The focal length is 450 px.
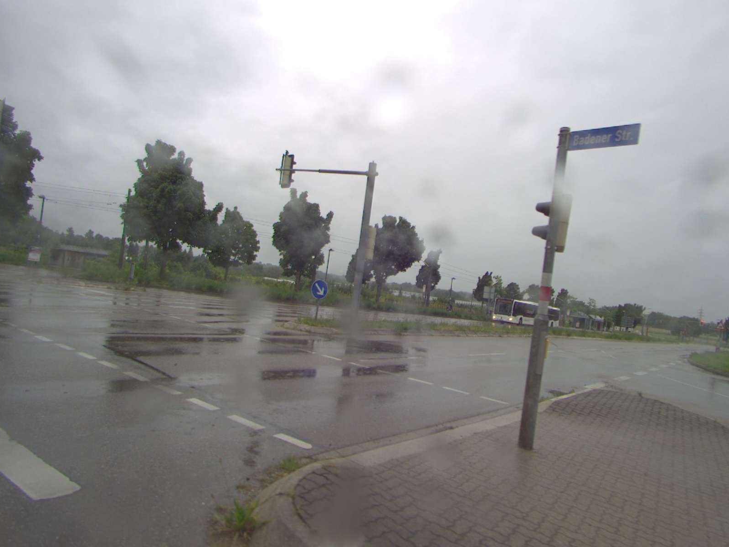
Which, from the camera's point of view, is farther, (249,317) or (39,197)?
(39,197)

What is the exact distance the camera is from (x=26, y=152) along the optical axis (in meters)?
30.3

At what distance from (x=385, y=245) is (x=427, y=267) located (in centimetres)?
3000

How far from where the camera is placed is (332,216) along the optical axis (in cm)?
4004

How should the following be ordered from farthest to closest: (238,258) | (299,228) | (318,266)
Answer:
(318,266), (238,258), (299,228)

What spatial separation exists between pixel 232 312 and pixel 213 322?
433cm

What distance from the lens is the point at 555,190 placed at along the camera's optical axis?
4.84m

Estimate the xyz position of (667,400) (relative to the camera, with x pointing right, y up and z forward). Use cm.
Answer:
(685, -275, 974)

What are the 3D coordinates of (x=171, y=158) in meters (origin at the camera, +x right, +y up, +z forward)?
(-14.22, 8.15, 34.36)

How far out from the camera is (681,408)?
29.5 ft

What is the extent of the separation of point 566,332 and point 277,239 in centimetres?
2374

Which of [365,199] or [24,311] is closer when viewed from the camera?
[24,311]

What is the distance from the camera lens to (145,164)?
33.4 m

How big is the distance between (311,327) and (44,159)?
27597mm

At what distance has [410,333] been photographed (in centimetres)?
1646

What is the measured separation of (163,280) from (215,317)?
70.6ft

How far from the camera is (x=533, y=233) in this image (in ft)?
15.9

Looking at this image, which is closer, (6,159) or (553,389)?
(553,389)

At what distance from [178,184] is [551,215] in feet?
104

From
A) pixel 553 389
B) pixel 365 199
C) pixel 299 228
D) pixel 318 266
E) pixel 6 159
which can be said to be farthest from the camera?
pixel 318 266

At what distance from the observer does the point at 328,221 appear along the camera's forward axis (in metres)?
40.0

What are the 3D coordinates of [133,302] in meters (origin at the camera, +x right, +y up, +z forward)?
(-7.93, -0.98, 15.93)

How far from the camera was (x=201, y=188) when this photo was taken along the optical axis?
34494 mm
